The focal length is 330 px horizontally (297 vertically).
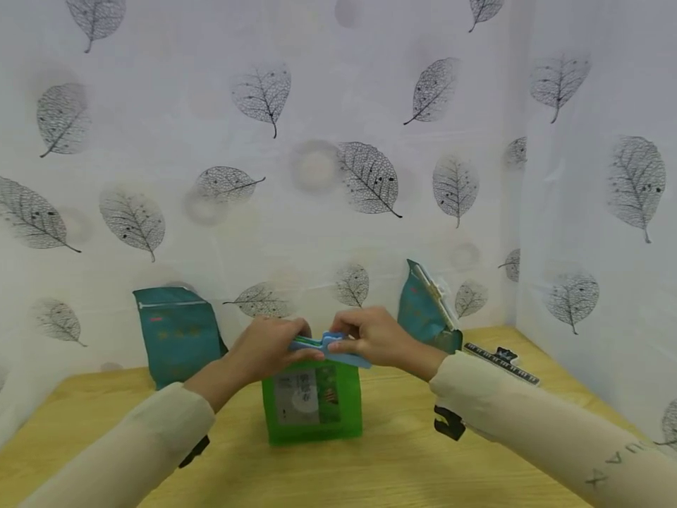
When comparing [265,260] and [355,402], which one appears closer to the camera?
[355,402]

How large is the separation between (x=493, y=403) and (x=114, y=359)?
2.312 ft

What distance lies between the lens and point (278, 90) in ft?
1.669

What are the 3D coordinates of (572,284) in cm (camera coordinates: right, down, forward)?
(42.4, 6.2, 63.2)

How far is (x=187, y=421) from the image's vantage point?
1.031 feet

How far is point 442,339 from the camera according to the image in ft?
2.018

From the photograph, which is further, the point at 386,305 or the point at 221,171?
the point at 386,305

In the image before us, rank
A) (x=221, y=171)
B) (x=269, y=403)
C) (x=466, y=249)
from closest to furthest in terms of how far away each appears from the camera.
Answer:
(x=269, y=403), (x=221, y=171), (x=466, y=249)

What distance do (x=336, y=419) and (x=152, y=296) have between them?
40.4 centimetres

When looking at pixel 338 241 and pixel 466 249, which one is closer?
pixel 338 241

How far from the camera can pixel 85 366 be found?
66.3 cm

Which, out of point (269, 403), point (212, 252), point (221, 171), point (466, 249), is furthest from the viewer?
point (466, 249)

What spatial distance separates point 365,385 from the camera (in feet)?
2.031

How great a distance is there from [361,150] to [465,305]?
43.8 cm

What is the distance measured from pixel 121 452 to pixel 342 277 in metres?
0.459

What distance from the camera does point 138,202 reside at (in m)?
0.547

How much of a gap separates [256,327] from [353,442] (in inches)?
10.31

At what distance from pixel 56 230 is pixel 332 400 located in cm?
55.6

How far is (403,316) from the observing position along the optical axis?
2.254 feet

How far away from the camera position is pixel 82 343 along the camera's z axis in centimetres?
64.4

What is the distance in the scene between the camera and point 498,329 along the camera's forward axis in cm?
78.0

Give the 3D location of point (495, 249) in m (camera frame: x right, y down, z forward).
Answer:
(0.330, -0.010, 0.722)

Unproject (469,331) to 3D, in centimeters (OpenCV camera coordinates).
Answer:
(29.7, 19.5, 77.7)
